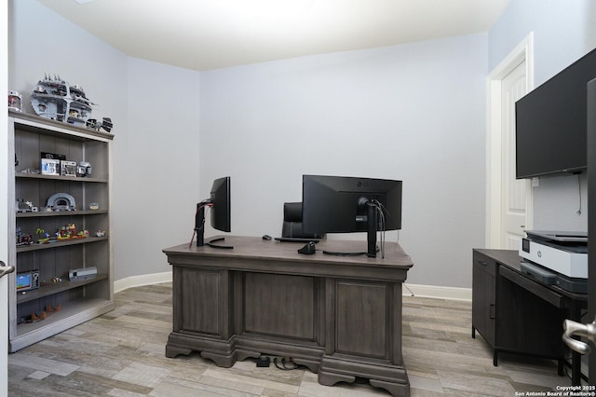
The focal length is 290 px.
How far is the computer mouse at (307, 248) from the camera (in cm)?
196.8
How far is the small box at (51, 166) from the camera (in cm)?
258.2
